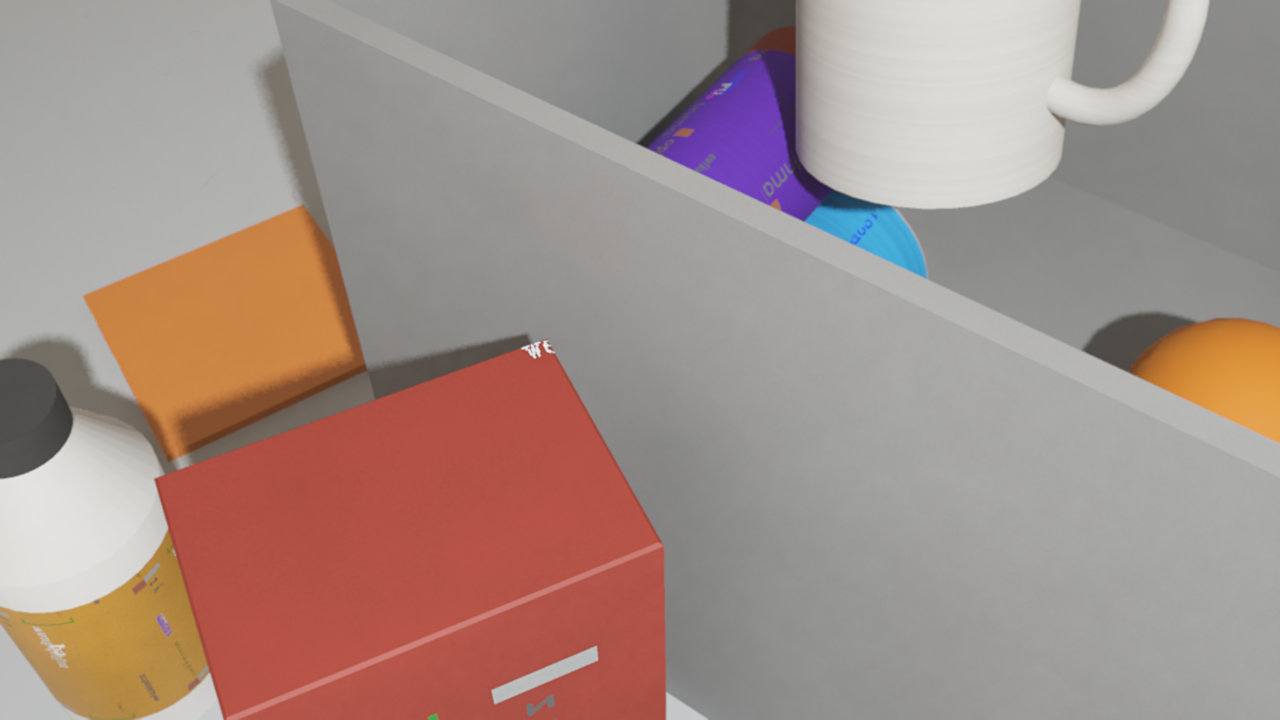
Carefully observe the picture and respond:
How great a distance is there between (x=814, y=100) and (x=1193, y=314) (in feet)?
0.762

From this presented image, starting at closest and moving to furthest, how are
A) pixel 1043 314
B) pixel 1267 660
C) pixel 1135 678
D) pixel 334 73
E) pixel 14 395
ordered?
pixel 1267 660 < pixel 1135 678 < pixel 334 73 < pixel 14 395 < pixel 1043 314

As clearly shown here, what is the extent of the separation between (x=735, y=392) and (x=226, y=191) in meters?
0.368

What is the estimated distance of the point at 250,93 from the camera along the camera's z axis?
2.141 ft

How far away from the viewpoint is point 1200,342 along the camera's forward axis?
444 millimetres

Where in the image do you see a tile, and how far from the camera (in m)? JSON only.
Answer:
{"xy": [231, 330], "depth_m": 0.549}

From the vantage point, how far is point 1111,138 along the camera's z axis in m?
0.567

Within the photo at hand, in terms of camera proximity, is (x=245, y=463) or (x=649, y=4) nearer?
(x=245, y=463)

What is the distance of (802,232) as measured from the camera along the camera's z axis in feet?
0.887

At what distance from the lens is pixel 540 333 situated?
34.9cm

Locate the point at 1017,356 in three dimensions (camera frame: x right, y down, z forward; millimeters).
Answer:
(68, -1, 250)

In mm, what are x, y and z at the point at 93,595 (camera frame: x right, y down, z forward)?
(-150, 64, 379)

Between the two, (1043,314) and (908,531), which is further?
(1043,314)

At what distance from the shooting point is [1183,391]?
17.18 inches

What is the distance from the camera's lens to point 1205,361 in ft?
1.433

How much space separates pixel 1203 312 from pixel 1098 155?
0.260ft

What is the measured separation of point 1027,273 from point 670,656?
236mm

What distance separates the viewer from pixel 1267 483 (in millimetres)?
233
